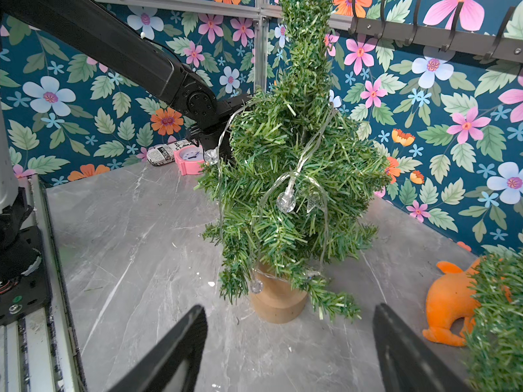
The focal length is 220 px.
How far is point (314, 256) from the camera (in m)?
0.254
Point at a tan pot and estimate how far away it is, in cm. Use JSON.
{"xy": [279, 302], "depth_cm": 35.0}
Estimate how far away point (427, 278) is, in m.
0.476
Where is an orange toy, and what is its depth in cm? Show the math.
Location: (451, 304)
Endpoints: (448, 344), (457, 266)
Apparent span = sqrt((457 - 448)^2 + (344 - 266)^2) = 79 px
Physical span: about 14.2 cm
Depth = focal length * physical span / apparent span = 220 * 14.2 / 79 = 39.5 cm
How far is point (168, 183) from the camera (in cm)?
64.5
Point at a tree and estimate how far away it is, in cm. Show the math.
Location: (281, 241)
Endpoints: (230, 139), (387, 175)
Apparent span = sqrt((387 - 230)^2 + (175 - 139)^2) = 161 px
Physical span: about 15.9 cm
Depth = focal length * physical span / apparent span = 220 * 15.9 / 161 = 21.7 cm
